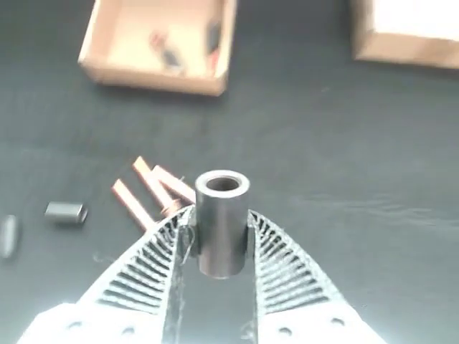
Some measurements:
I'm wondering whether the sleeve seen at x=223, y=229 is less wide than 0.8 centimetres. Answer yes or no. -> no
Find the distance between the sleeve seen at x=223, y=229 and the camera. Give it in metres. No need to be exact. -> 0.11 metres
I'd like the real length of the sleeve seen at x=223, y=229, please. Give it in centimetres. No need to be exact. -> 4 centimetres
